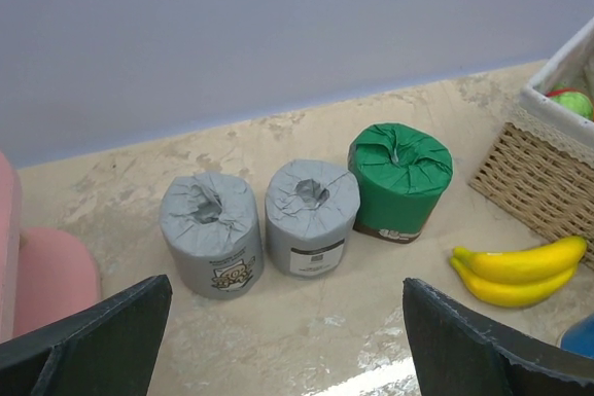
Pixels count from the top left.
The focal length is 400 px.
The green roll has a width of 0.11 metres.
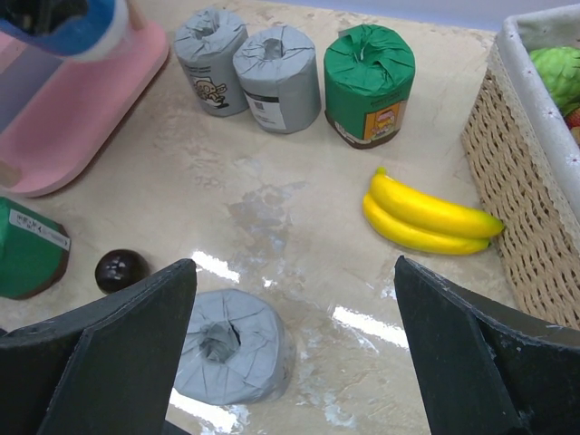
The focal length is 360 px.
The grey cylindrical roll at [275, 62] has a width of 0.10 metres.
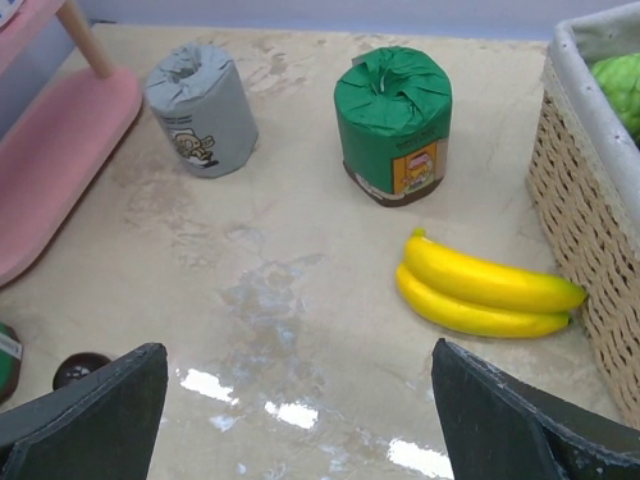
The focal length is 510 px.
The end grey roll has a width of 0.10 metres.
